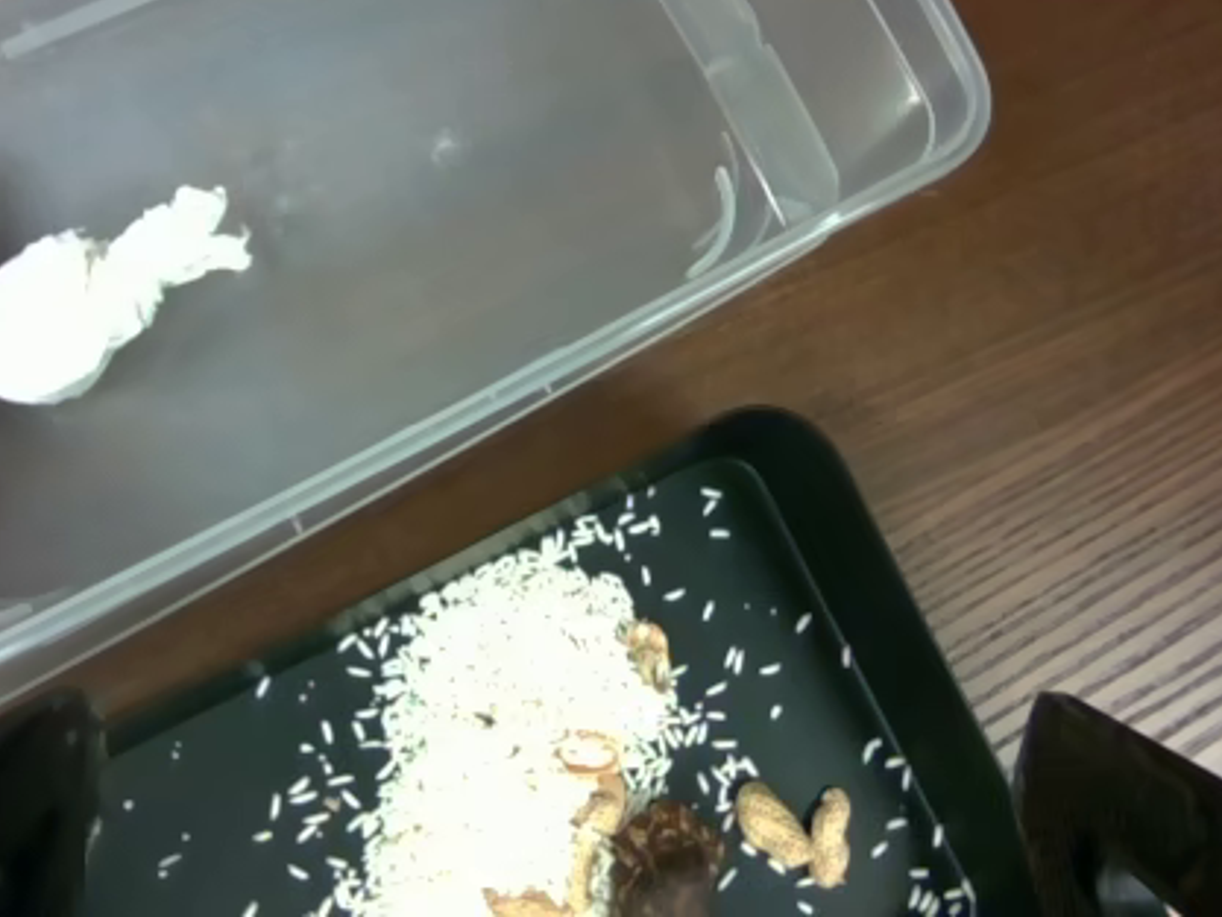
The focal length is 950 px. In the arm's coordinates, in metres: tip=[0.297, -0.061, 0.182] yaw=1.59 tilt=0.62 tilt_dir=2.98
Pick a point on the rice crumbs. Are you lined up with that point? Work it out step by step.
Rice crumbs: at (496, 713)
Going straight down, the gripper lands at: (478, 621)
Error right in the picture ≈ 0.005 m
Error up in the picture ≈ -0.026 m
Picture right, in the arm's axes = (cos(yaw), sin(yaw)) = (cos(1.59), sin(1.59)) = (-0.019, 1.000)
Picture up, in the arm's axes = (-sin(yaw), cos(yaw)) = (-1.000, -0.019)
Move = error right × picture right + error up × picture up = 0.005 × (-0.019, 1.000) + (-0.026) × (-1.000, -0.019) = (0.026, 0.005) m
New position = tip + move = (0.297, -0.061) + (0.026, 0.005) = (0.323, -0.056) m
Length of the move = √(0.026² + 0.005²) = 0.026 m
Lined up (within 0.02 m)? 0.026 ≥ 0.02, so no
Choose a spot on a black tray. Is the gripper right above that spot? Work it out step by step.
Black tray: at (877, 640)
Going straight down, the gripper lands at: (478, 621)
Error right in the picture ≈ 0.115 m
Error up in the picture ≈ -0.004 m
Picture right, in the arm's axes = (cos(yaw), sin(yaw)) = (cos(1.59), sin(1.59)) = (-0.019, 1.000)
Picture up, in the arm's axes = (-sin(yaw), cos(yaw)) = (-1.000, -0.019)
Move = error right × picture right + error up × picture up = 0.115 × (-0.019, 1.000) + (-0.004) × (-1.000, -0.019) = (0.002, 0.115) m
New position = tip + move = (0.297, -0.061) + (0.002, 0.115) = (0.299, 0.054) m
Length of the move = √(0.002² + 0.115²) = 0.115 m
Lined up (within 0.02 m)? 0.115 ≥ 0.02, so no
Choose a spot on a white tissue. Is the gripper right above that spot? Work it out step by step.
White tissue: at (71, 306)
Going straight down, the gripper lands at: (478, 621)
Error right in the picture ≈ -0.110 m
Error up in the picture ≈ 0.082 m
Picture right, in the arm's axes = (cos(yaw), sin(yaw)) = (cos(1.59), sin(1.59)) = (-0.019, 1.000)
Picture up, in the arm's axes = (-sin(yaw), cos(yaw)) = (-1.000, -0.019)
Move = error right × picture right + error up × picture up = -0.110 × (-0.019, 1.000) + 0.082 × (-1.000, -0.019) = (-0.080, -0.112) m
New position = tip + move = (0.297, -0.061) + (-0.080, -0.112) = (0.217, -0.173) m
Length of the move = √((-0.080)² + (-0.112)²) = 0.138 m
Lined up (within 0.02 m)? 0.138 ≥ 0.02, so no
